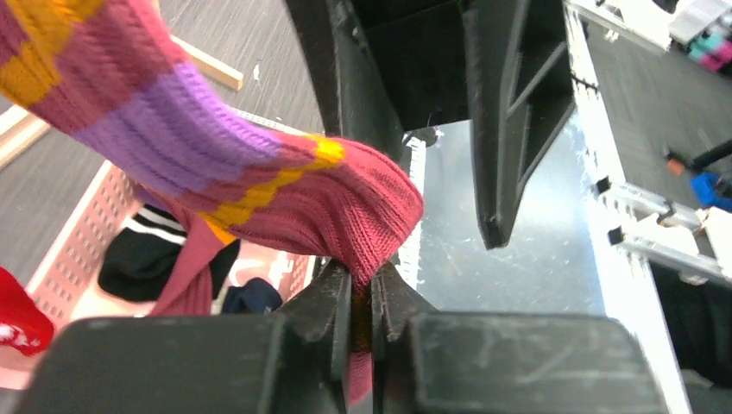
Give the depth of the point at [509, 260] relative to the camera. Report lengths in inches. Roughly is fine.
~22 inches

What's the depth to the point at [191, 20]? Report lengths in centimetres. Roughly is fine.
~56 centimetres

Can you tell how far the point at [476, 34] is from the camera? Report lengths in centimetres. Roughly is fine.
~10 centimetres

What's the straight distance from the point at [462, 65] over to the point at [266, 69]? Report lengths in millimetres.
~489 millimetres

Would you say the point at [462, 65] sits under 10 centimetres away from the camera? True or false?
False

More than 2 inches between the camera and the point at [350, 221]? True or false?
True

